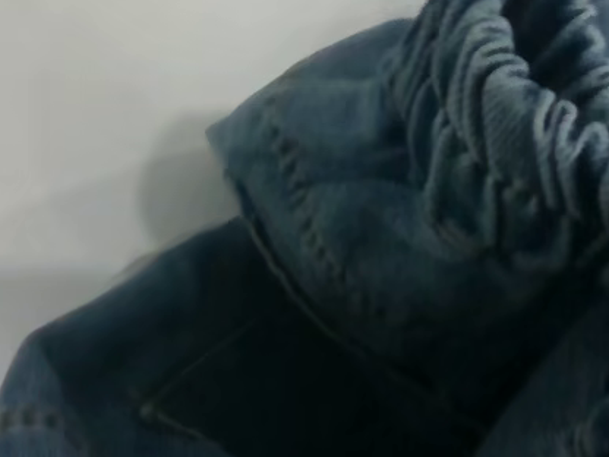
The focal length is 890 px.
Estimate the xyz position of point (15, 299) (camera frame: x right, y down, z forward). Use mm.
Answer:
(-93, 23, 297)

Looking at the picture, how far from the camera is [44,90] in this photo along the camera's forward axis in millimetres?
315

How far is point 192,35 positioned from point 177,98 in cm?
2.5

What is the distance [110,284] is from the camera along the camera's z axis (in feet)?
1.03

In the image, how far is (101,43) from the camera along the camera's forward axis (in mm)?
325

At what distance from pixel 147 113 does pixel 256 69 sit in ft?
0.15

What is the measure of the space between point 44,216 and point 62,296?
0.091 feet

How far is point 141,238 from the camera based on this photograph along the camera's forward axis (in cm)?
31.6

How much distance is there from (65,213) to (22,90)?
44 millimetres

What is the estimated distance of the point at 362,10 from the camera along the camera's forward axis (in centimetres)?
36.3

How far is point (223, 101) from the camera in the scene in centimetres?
33.5

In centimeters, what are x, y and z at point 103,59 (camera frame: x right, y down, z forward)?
(-7.1, -6.0, 32.4)

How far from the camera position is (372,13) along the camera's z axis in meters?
0.36

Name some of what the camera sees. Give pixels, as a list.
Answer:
- waistband (580, 167)

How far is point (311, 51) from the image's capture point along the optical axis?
354mm
